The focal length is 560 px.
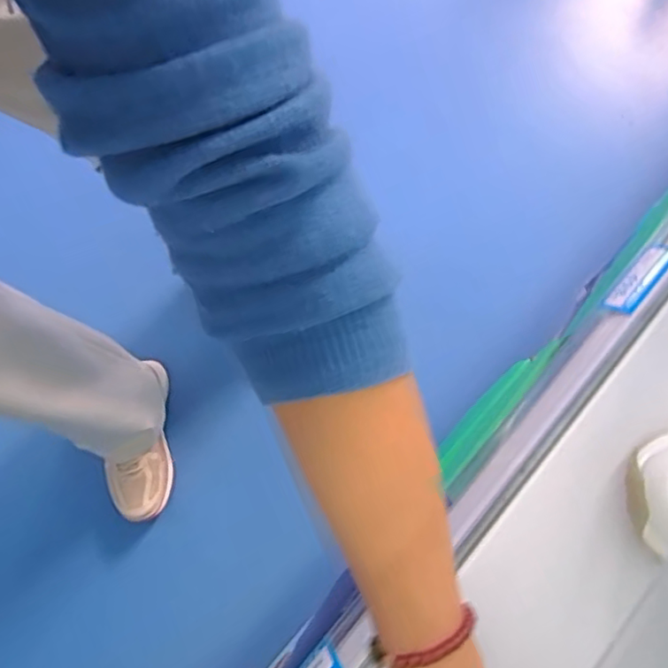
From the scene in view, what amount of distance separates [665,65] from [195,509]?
1.31 m

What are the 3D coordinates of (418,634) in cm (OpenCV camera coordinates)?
(3.9, 13.3, 25.7)

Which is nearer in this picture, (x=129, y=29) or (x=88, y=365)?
(x=129, y=29)

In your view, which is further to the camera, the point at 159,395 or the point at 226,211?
the point at 159,395

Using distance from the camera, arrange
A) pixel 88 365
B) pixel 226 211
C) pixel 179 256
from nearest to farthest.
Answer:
pixel 226 211 < pixel 179 256 < pixel 88 365

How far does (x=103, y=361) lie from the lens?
86.9 cm

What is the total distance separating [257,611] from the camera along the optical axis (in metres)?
0.98

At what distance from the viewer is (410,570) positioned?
253 mm

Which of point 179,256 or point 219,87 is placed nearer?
point 219,87

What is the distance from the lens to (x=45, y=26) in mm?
169

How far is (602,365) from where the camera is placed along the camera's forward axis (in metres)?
0.41

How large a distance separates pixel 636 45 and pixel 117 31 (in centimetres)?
138.7

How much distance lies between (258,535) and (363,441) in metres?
0.84

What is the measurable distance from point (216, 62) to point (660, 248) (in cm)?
41.3

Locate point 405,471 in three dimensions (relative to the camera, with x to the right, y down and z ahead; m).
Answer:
(0.033, 0.060, 0.250)

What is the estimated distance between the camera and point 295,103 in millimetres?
178

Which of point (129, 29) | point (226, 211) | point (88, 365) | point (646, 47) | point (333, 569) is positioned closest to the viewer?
point (129, 29)

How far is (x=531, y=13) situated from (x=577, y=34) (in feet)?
0.49

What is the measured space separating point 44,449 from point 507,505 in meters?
0.87

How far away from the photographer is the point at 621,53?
118.1 cm

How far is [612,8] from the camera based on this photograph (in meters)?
1.22

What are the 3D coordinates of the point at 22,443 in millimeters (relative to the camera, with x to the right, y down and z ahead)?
(-495, 172, 1002)

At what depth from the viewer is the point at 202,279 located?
224mm
